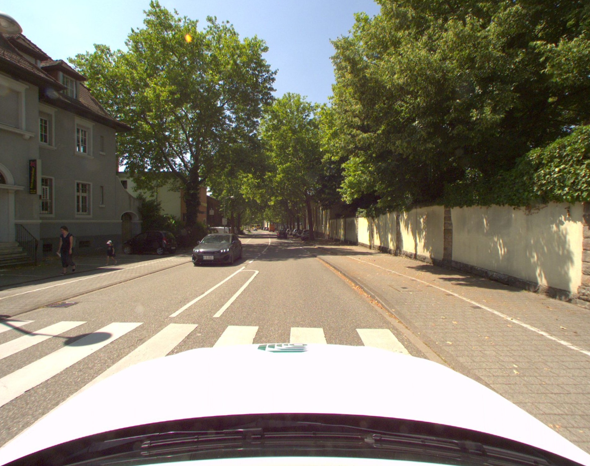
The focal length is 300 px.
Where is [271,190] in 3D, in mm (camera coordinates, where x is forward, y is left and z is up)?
(30172, 2455, 4208)

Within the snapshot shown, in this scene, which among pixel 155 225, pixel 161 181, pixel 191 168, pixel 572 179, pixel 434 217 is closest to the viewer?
pixel 572 179

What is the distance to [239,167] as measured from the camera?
21.7 meters

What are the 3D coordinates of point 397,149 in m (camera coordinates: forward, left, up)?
(8.77, -2.87, 2.35)

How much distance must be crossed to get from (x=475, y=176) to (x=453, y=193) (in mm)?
775

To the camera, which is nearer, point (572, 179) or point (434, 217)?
point (572, 179)

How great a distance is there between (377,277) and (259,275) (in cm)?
382

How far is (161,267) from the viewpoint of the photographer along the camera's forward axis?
41.7 ft

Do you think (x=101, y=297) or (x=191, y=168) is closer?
(x=101, y=297)

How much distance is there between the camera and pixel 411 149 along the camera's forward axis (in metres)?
8.90

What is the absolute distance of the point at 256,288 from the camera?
26.3ft

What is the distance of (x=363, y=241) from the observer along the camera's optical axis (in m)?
25.0

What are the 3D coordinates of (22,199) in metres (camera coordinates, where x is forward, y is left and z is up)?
(13.13, 12.44, 1.50)

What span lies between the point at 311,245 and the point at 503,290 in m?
23.2

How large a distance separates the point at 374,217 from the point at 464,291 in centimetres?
1455

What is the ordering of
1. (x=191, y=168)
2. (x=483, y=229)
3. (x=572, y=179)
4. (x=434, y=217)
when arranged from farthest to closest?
1. (x=191, y=168)
2. (x=434, y=217)
3. (x=483, y=229)
4. (x=572, y=179)

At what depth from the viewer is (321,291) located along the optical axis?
765 centimetres

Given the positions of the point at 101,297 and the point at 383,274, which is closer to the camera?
the point at 101,297

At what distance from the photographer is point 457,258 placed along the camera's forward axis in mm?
10295

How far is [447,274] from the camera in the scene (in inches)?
381

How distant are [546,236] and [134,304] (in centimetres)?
873

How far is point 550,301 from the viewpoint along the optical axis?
20.1 feet

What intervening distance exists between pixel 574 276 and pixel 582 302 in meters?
0.51
